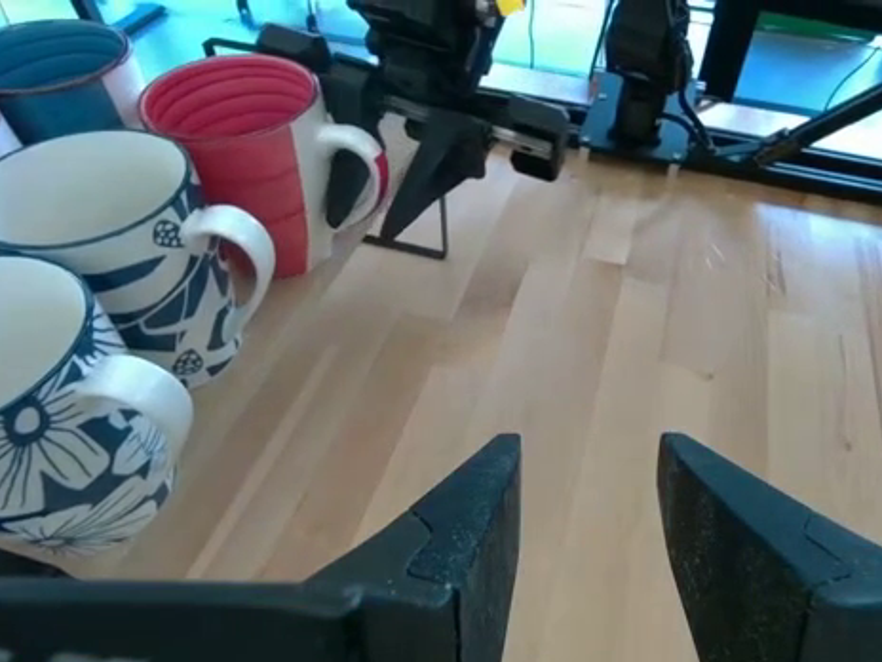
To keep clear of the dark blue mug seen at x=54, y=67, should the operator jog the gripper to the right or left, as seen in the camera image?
Right.
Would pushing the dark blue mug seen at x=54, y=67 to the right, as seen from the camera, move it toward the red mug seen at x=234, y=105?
Yes.
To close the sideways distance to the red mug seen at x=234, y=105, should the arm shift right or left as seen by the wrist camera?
Left.
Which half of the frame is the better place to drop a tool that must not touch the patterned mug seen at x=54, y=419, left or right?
Right.
